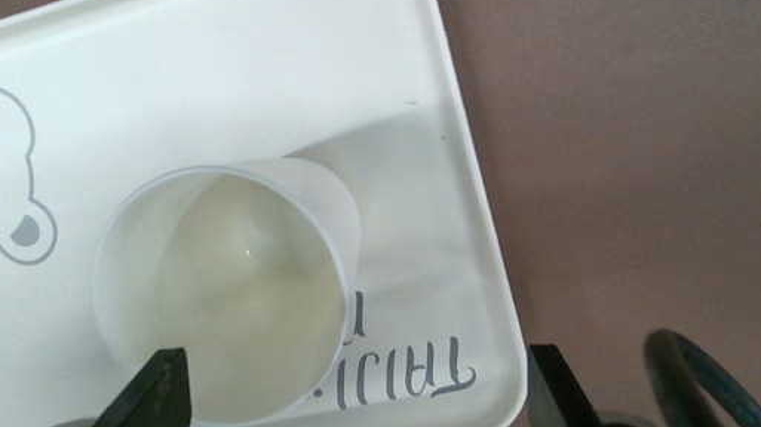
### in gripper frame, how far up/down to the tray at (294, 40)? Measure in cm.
9.4 up

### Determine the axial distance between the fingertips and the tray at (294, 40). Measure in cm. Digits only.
8.1

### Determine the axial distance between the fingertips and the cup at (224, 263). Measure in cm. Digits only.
7.3

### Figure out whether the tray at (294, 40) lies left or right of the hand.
left

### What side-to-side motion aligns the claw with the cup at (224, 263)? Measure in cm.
5.9 left

